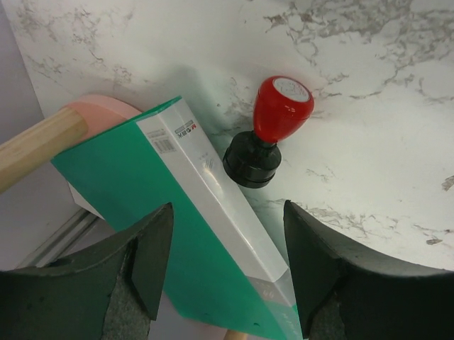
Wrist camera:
The width across the red cap works out to 0.041 metres.
In this image, the depth of the red cap is roughly 0.160 metres.
